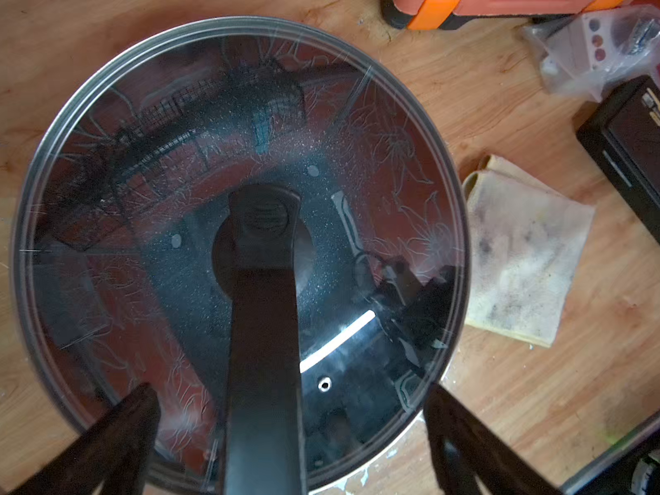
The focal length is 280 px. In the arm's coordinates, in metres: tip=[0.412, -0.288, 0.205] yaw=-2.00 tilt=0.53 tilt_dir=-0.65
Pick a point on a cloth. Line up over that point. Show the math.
Cloth: at (528, 225)
Where the gripper would land: (265, 303)
Offset right in the picture ≈ 0.285 m
Offset up in the picture ≈ 0.074 m
Picture right, in the arm's axes = (cos(yaw), sin(yaw)) = (cos(-2.00), sin(-2.00)) = (-0.416, -0.909)
Picture up, in the arm's axes = (-sin(yaw), cos(yaw)) = (0.909, -0.416)
Move = offset right × picture right + offset up × picture up = 0.285 × (-0.416, -0.909) + 0.074 × (0.909, -0.416) = (-0.051, -0.290) m
Target = tip + move = (0.412, -0.288) + (-0.051, -0.290) = (0.361, -0.578) m
Length of the move = √((-0.051)² + (-0.290)²) = 0.294 m
Lined up already (within 0.02 m)? 0.294 ≥ 0.02, so no
